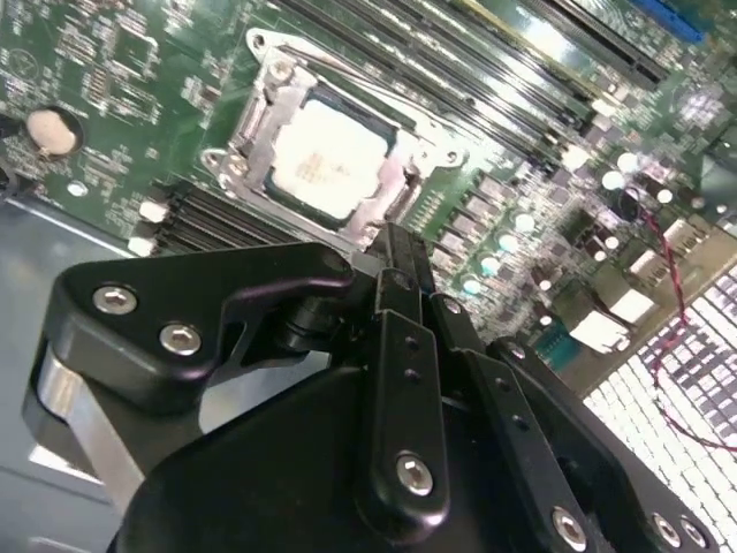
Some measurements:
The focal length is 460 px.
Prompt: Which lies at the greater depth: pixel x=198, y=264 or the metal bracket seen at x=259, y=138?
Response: The metal bracket seen at x=259, y=138

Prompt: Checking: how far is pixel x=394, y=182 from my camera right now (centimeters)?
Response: 20.8 cm

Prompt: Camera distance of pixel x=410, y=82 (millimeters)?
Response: 191 mm

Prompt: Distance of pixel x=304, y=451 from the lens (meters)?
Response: 0.067 m

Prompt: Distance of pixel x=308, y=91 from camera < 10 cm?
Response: No

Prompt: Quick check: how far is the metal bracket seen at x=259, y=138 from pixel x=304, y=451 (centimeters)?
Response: 16.3 cm

